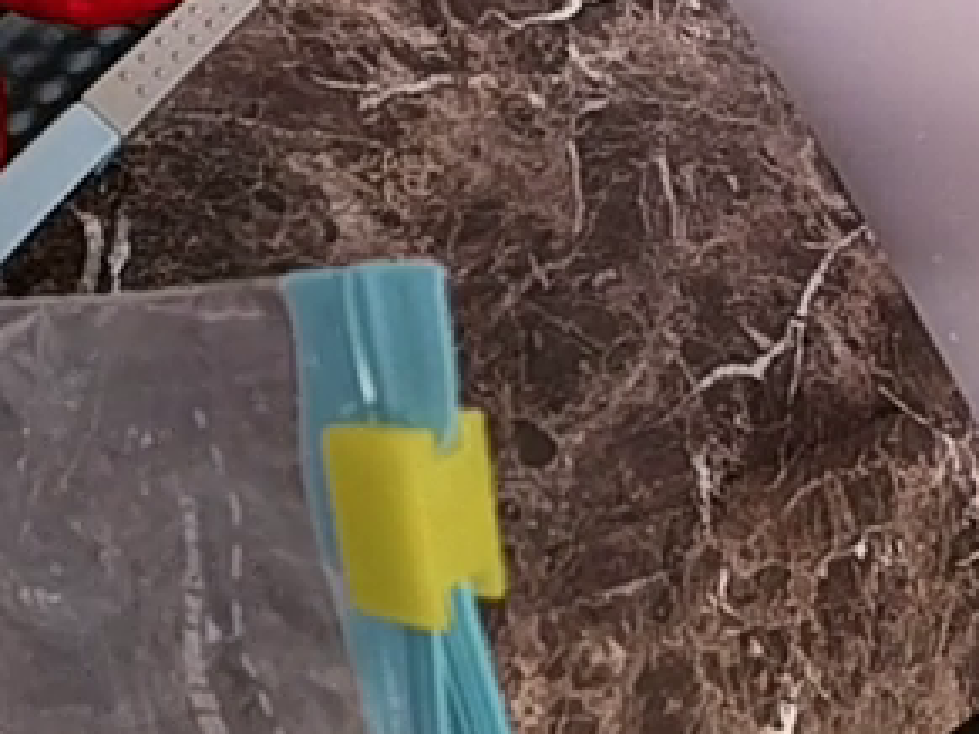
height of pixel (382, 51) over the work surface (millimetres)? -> 0 mm
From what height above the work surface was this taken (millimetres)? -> 243 mm
